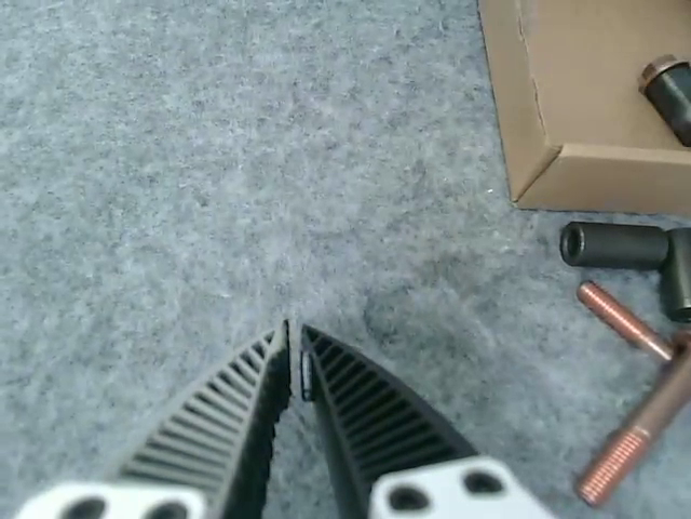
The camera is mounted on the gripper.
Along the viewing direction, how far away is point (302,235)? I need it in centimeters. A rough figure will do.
Estimated at 19 cm.
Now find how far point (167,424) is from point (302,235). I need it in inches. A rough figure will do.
Roughly 4 in in a straight line.
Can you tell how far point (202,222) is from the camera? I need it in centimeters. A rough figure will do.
Estimated at 19 cm.
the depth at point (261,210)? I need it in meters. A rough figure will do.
That's 0.20 m.
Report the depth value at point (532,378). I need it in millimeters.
Its depth is about 175 mm.
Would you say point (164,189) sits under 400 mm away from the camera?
Yes
